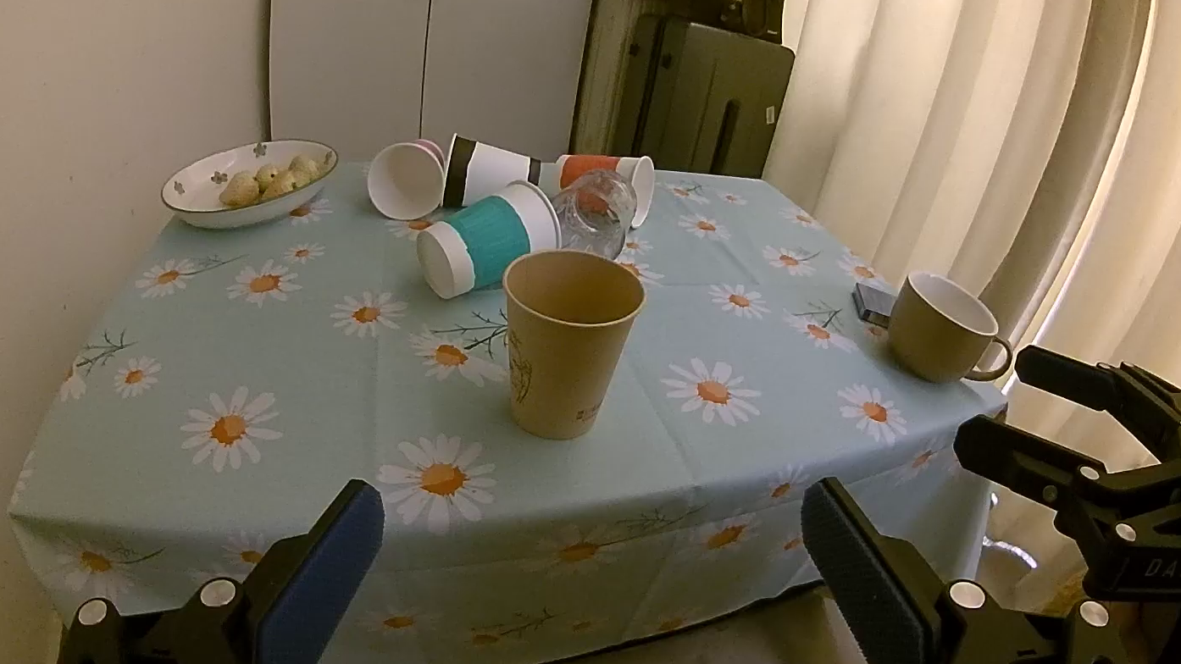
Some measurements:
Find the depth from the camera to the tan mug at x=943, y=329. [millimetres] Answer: 359
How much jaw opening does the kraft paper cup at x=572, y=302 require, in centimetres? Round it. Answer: 6
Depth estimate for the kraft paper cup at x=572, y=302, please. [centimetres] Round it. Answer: 29
